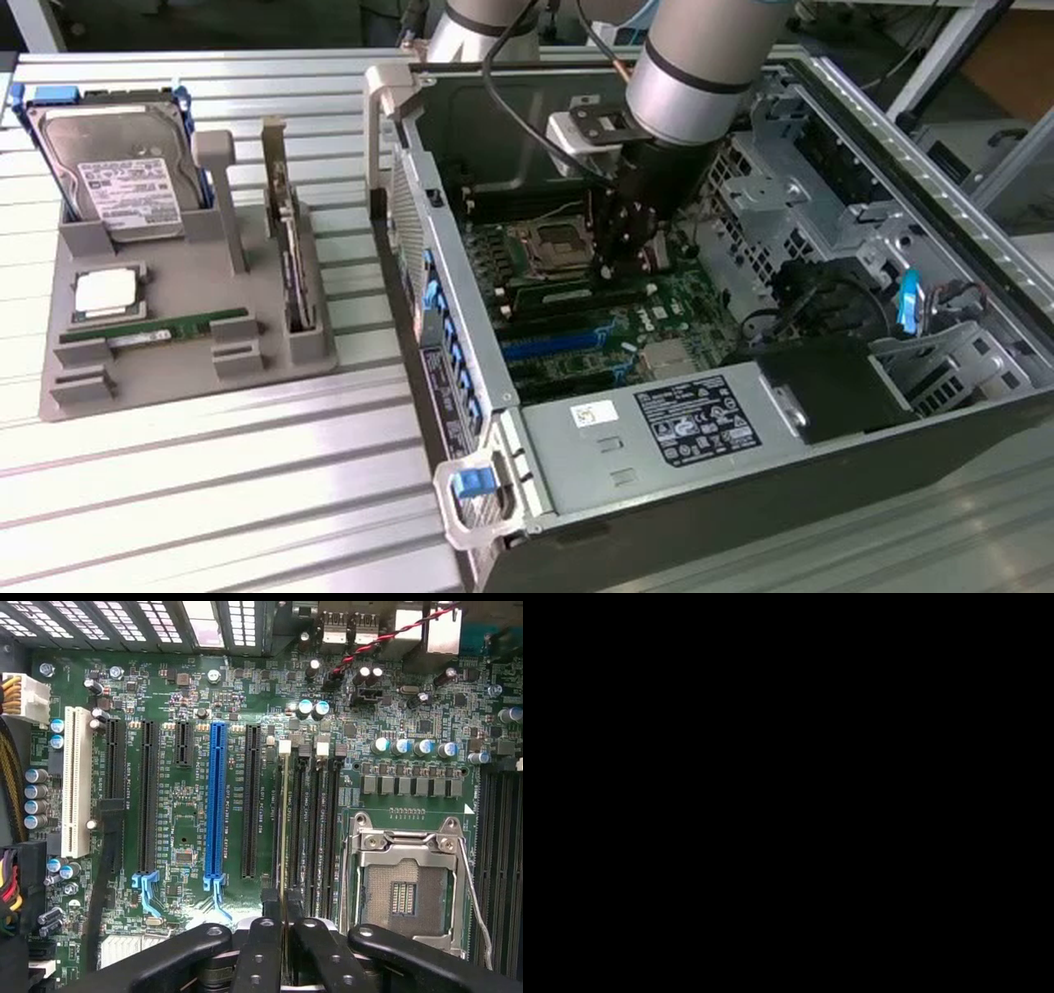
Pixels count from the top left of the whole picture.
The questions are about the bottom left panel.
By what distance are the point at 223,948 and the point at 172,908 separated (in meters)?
0.113

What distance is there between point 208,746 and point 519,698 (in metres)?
0.193

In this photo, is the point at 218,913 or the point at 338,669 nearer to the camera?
the point at 338,669

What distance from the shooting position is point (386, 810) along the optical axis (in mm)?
195

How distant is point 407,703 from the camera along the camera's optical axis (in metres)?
0.193

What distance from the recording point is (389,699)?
0.635ft

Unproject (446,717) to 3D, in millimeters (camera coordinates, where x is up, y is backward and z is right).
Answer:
(51, -195, 114)

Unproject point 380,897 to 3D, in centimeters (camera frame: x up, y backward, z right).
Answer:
(-5.9, -19.5, 7.3)

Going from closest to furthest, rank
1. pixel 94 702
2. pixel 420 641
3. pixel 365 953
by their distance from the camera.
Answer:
pixel 365 953, pixel 420 641, pixel 94 702

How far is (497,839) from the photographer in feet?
0.643

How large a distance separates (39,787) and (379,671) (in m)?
0.210

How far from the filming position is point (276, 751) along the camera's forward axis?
7.65 inches

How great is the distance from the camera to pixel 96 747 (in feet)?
0.636

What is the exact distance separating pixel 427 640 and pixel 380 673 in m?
0.027

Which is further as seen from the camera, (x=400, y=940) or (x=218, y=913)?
(x=218, y=913)

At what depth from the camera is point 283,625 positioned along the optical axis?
180mm

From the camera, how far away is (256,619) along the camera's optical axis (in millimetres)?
153
